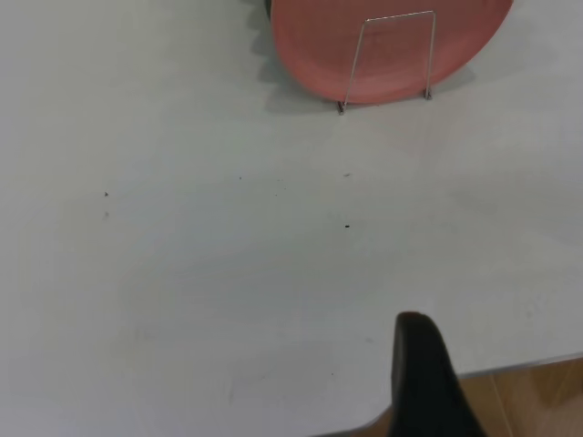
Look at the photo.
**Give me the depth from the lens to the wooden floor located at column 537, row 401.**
16.0 inches

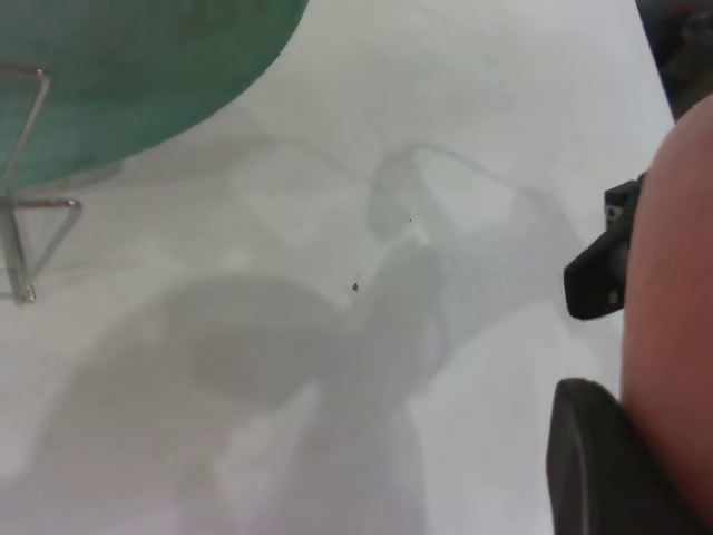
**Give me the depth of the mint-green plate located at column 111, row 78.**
9.3 inches

